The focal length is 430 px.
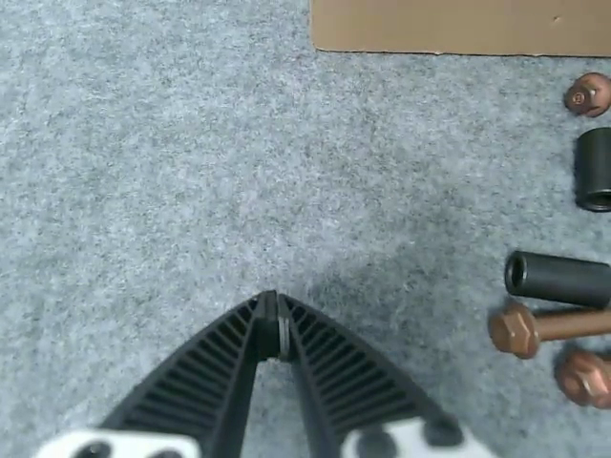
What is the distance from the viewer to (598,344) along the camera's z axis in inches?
6.40

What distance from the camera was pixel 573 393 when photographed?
0.15 metres

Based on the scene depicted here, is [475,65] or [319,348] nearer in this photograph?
[319,348]

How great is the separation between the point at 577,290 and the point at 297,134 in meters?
0.13

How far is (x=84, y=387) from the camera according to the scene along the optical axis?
15.6 cm

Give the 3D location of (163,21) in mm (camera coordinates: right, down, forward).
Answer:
(-69, -105, 225)

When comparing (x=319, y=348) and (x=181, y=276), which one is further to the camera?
(x=181, y=276)

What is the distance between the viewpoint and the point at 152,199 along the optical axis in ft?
0.61

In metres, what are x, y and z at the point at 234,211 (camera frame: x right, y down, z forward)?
(-0.026, -0.005, 0.183)

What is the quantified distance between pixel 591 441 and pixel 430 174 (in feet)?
0.38

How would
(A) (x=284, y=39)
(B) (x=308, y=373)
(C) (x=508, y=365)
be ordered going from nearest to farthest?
1. (B) (x=308, y=373)
2. (C) (x=508, y=365)
3. (A) (x=284, y=39)

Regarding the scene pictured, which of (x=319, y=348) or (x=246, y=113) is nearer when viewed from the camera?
(x=319, y=348)

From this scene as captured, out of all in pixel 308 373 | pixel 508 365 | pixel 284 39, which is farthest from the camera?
pixel 284 39

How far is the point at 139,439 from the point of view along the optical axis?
7.2 cm

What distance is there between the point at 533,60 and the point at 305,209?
0.13 meters

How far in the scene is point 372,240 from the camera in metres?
0.18

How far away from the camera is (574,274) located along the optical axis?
0.16 m

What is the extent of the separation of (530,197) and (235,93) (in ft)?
0.46

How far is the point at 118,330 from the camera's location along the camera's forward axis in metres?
0.16

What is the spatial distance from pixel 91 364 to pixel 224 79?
13.8cm

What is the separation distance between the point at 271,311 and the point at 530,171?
0.452ft

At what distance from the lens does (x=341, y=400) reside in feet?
0.28

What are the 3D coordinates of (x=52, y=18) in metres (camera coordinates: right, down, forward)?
(-0.127, -0.106, 0.225)
